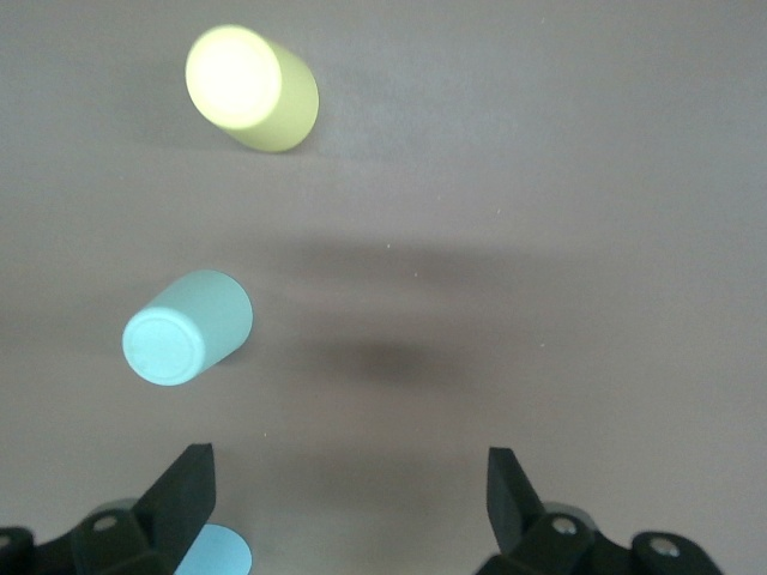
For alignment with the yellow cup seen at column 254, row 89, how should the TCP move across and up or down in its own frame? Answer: 2.6 in to the left, 6.5 in up
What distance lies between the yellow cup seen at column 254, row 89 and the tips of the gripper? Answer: approx 8.6 in
